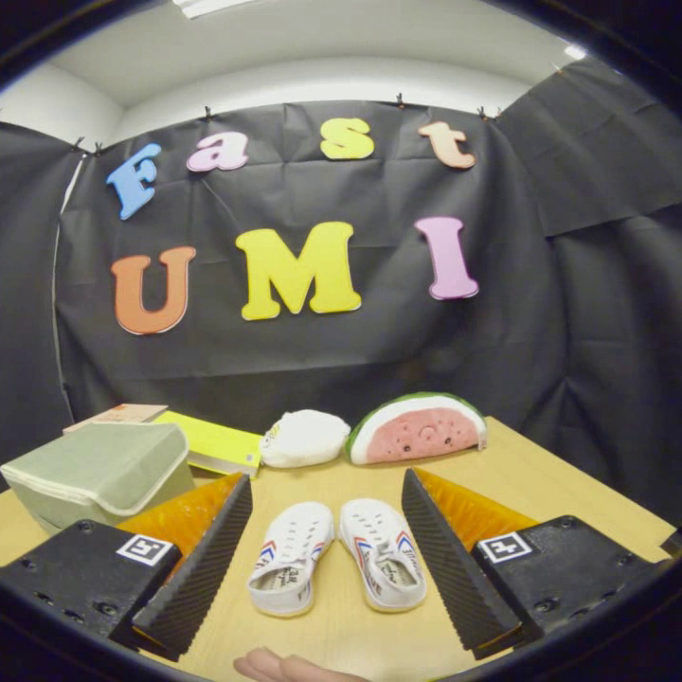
Question: Would pushing the white plush toy at [305, 439] to the right, as seen from the camera, move it toward the watermelon-slice plush at [427, 424]?
Answer: yes

Question: Suppose the left side of the image were blacked out. Would the yellow book at [225, 453] be hidden?
Answer: yes

Question: On a slide of this picture viewed from its reverse side, which way from the yellow book at [225, 453] is the watermelon-slice plush at [427, 424], right or left?
Answer: left

